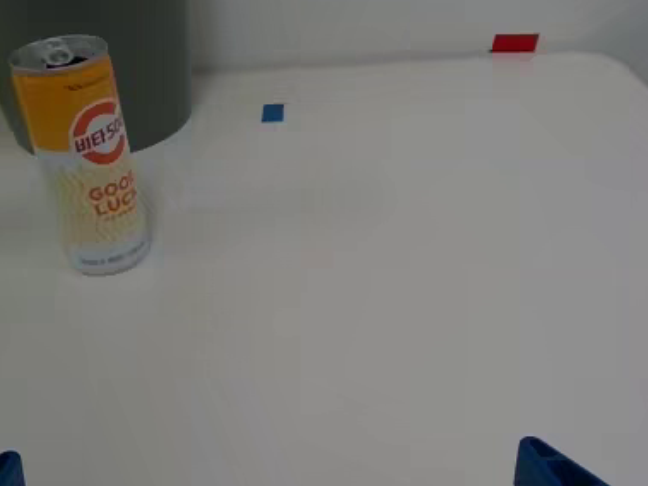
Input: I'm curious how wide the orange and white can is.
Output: approx. 4.7 cm
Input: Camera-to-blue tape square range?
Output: approx. 59.0 cm
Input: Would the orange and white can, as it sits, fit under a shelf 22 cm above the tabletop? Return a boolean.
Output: true
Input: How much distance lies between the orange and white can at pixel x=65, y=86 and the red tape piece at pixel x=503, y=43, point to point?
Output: approx. 48.4 cm
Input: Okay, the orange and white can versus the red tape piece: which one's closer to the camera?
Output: the orange and white can
